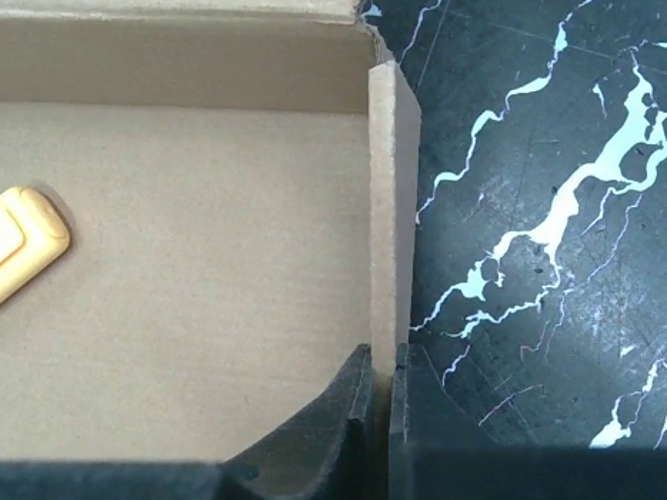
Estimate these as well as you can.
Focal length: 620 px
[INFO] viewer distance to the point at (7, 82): 0.187 meters
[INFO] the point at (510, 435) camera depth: 0.192 meters
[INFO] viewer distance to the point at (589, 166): 0.192 meters
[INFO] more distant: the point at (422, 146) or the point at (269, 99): The point at (422, 146)
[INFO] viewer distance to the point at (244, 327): 0.189 meters
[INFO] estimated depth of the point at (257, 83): 0.169 meters
